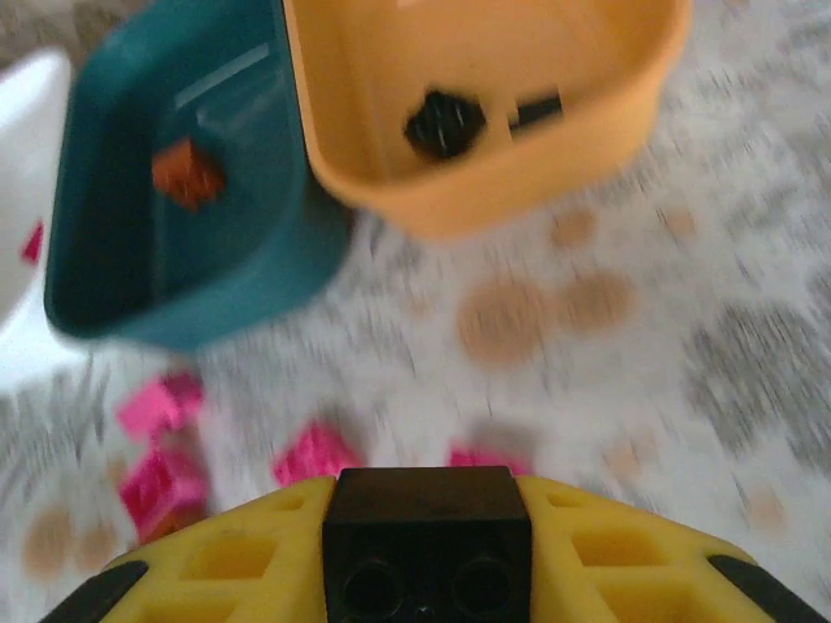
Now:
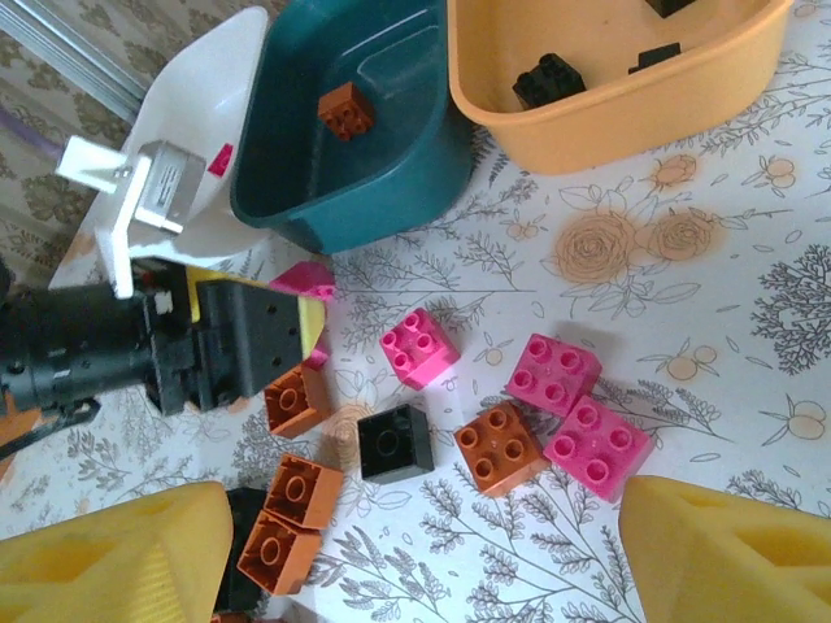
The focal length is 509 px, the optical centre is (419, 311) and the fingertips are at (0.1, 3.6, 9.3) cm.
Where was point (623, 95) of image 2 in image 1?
[514, 161]
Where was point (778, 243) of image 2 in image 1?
[693, 304]
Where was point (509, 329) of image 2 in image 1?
[421, 429]
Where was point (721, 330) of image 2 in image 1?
[653, 409]
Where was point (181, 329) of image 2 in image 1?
out of view
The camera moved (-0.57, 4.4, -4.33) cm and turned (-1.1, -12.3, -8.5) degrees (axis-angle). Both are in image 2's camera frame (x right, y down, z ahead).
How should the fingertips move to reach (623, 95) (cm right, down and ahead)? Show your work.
Match in image 1: (514, 161)
Lens distortion: small
Without the rotation = (514, 161) rotated by (1.1, 12.3, 8.5) degrees = (659, 165)
Shift in y = 165 - 95 = 70 px
Pixels from centre = 165 - 311 = -146 px
Depth = (focal length * move down - pixels from centre * move ahead) / shift = (509 * 4.4 - (-146) * (-4.33)) / 70 = (2239.6 - 632.18) / 70 = 1607.42 / 70 = 23.0 cm
Right of the camera ≈ 9.4 cm
Down from the camera ≈ -9.9 cm
From the fingertips = (right, down, depth) - fingertips = (9.4, -9.9, 23.0) - (0.1, 3.6, 9.3) = (9.3, -13.5, 13.7) cm
Between the fingers? no
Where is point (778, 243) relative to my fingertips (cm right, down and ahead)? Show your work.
Match in image 1: (693, 304)
Lens distortion: small
Without the rotation = (693, 304) rotated by (1.1, 12.3, 8.5) degrees = (853, 348)
Shift in y = 348 - 243 = 105 px
Pixels from centre = 348 - 311 = 37 px
Depth = (focal length * move down - pixels from centre * move ahead) / shift = (509 * 4.4 - 37 * (-4.33)) / 105 = (2239.6 - (-160.21)) / 105 = 2399.81 / 105 = 22.9 cm
Right of the camera ≈ 16.4 cm
Down from the camera ≈ -3.1 cm
From the fingertips = (right, down, depth) - fingertips = (16.4, -3.1, 22.9) - (0.1, 3.6, 9.3) = (16.3, -6.7, 13.6) cm
Between the fingers? no
